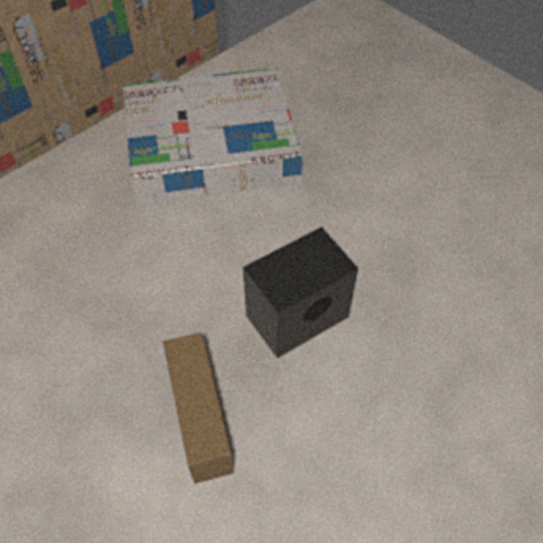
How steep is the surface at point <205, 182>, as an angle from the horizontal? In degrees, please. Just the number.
90
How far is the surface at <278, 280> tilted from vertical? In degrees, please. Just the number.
90
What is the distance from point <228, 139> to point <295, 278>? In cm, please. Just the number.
16
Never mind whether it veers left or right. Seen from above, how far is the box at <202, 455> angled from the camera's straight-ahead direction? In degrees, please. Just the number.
15
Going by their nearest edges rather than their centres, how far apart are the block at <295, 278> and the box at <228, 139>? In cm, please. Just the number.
9
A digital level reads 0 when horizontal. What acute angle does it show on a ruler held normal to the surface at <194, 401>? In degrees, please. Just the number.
90
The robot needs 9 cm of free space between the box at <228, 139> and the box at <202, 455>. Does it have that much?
Yes.
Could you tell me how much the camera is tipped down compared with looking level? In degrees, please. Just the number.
54
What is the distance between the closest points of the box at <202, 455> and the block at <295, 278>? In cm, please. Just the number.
4
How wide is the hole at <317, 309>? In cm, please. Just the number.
2
